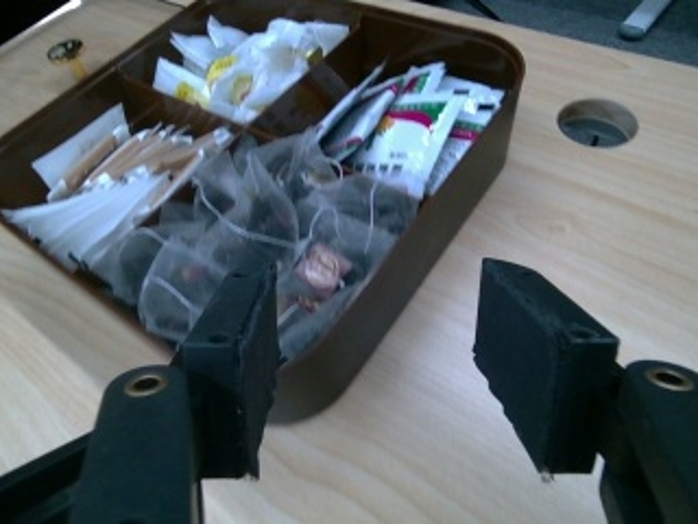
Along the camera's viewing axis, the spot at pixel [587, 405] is 2.9 inches out.
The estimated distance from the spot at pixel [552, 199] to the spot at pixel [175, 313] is 8.8 inches.
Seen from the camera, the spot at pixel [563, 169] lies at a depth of 11.8 inches.
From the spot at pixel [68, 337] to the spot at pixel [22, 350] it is 1.1 inches.
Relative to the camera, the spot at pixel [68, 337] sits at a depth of 10.7 inches.
